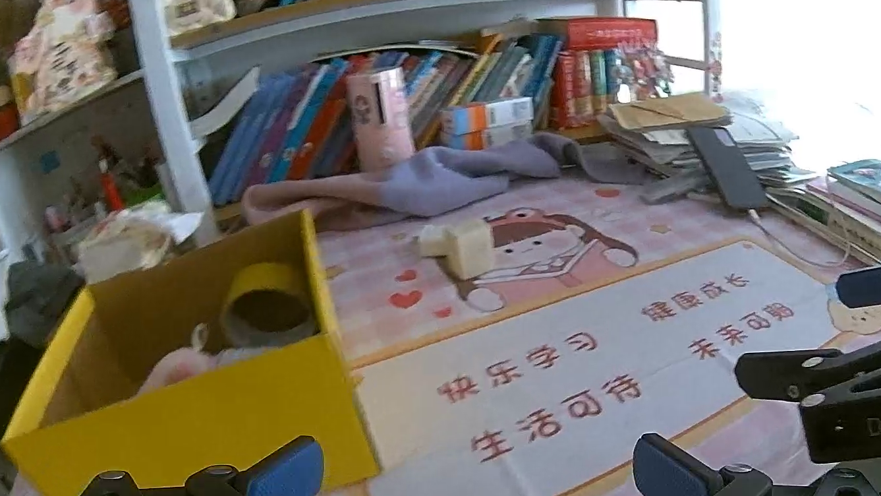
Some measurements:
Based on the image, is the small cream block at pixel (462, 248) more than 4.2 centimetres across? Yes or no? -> yes
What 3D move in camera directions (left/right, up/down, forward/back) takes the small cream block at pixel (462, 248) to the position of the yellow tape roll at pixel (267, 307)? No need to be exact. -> left by 18 centimetres, down by 6 centimetres, back by 6 centimetres
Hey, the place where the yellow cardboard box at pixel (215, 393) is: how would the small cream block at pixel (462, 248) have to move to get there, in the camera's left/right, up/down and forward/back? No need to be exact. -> left by 12 centimetres, down by 11 centimetres, back by 26 centimetres
